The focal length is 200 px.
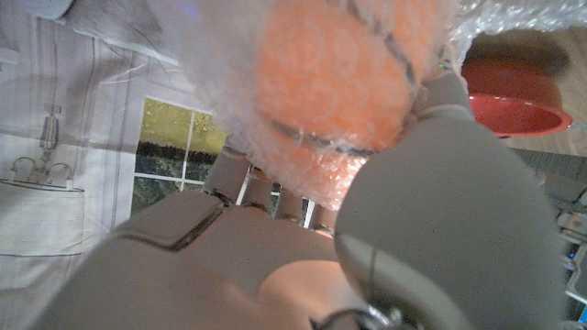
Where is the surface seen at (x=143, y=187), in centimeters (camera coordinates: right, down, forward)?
(-26.5, 2.4, 35.3)

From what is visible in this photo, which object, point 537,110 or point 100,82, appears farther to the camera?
point 100,82

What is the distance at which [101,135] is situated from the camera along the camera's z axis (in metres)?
0.321

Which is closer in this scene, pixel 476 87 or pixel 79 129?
pixel 476 87

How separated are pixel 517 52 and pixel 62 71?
58.6 centimetres

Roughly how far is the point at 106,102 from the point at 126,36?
100 millimetres

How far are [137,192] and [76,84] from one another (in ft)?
0.561

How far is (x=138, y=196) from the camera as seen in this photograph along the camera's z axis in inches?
13.89

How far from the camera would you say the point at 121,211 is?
13.68 inches

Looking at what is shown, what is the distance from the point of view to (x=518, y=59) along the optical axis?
0.217 m

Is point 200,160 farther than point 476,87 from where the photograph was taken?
Yes

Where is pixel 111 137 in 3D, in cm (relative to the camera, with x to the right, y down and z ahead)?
(-29.7, -5.1, 32.7)

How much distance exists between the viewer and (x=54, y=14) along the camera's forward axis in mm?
284

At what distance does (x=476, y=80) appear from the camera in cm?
21.5

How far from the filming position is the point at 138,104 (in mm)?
338

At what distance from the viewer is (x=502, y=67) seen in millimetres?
211

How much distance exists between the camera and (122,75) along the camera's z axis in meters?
0.324

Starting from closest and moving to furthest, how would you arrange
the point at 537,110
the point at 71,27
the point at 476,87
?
the point at 476,87, the point at 537,110, the point at 71,27

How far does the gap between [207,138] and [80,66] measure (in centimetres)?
19.9

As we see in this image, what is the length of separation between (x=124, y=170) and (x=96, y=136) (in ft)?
0.194

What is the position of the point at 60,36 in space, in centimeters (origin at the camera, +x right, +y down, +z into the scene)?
(-33.9, -18.1, 29.4)

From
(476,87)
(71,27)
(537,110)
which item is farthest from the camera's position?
(71,27)

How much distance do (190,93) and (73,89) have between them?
0.159 meters
